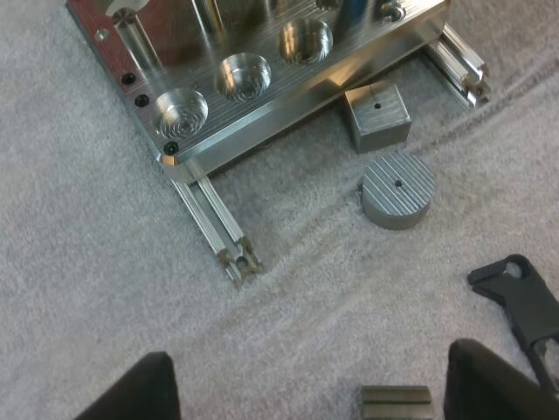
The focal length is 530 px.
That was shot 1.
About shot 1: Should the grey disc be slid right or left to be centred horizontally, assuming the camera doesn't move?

Left.

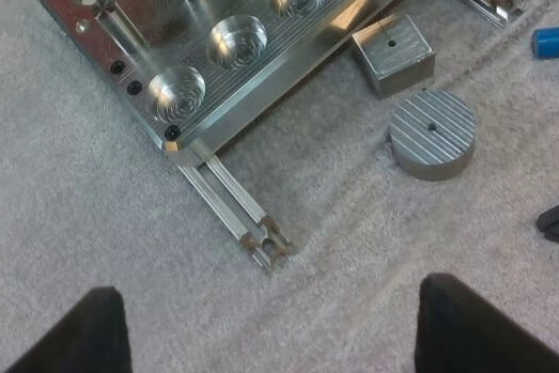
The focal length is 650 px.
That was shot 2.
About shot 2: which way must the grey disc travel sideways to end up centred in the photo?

Left.

